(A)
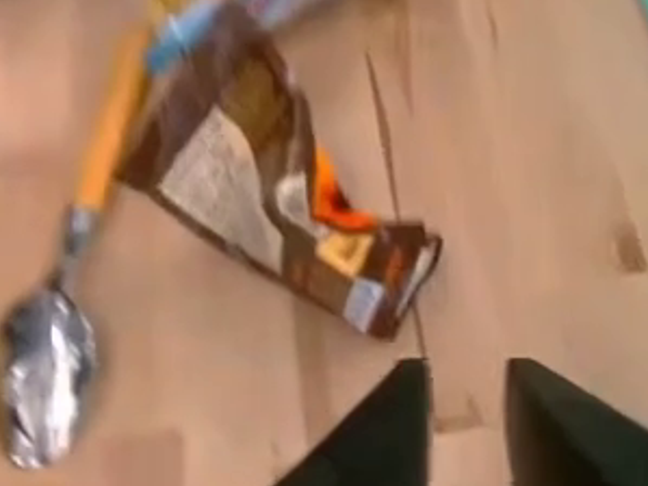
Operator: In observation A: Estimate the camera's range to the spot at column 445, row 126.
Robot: Approx. 11.3 in.
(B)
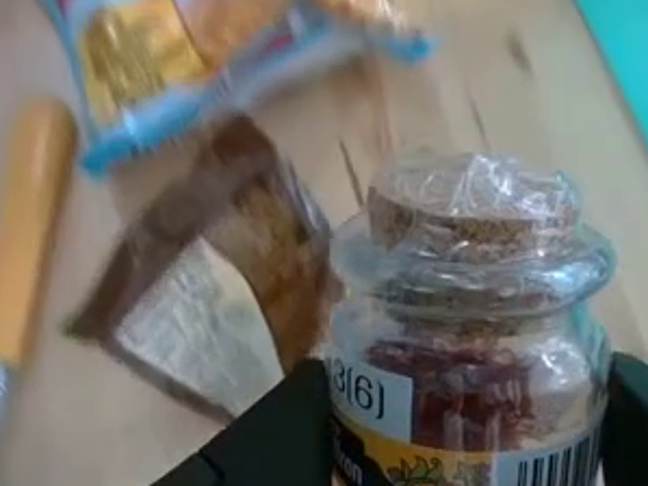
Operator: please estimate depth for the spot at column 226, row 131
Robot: Approx. 7.5 in.
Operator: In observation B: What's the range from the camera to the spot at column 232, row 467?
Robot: Approx. 2.8 in.
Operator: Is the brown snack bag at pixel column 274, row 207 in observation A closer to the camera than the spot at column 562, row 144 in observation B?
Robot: Yes.
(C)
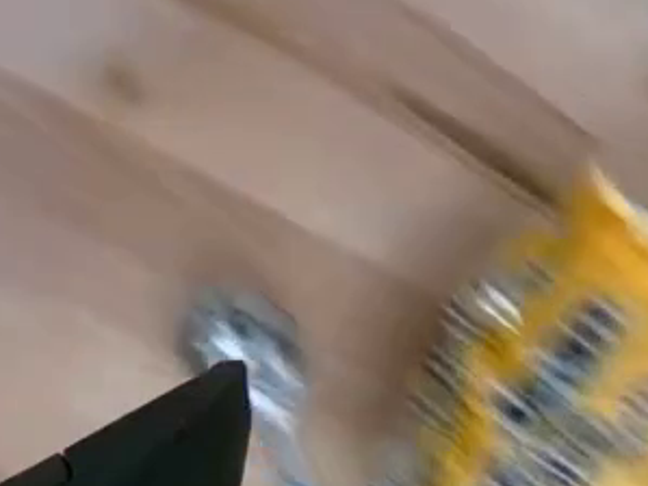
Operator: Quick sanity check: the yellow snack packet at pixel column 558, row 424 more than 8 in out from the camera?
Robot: No.
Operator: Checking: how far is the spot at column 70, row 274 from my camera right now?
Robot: Approx. 7.0 in.
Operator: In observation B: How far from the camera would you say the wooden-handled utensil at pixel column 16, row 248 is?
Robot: Approx. 9.3 in.
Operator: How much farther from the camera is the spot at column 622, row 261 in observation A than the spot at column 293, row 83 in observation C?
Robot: 3.0 in.
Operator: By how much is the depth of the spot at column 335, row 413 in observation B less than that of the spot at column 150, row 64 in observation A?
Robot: 7.9 in.
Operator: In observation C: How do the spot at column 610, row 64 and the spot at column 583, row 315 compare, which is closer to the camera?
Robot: The spot at column 583, row 315.
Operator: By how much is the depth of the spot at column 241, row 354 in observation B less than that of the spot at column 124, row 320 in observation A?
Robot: 2.9 in.
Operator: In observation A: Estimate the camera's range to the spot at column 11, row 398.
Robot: Approx. 10.4 in.
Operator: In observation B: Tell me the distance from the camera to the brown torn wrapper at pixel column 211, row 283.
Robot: Approx. 8.1 in.
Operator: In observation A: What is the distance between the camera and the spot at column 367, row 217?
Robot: Approx. 9.9 in.
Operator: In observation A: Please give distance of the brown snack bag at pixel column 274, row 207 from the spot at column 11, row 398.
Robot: Approx. 4.7 in.
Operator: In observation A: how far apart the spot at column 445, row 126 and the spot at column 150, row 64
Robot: Approx. 4.7 in.
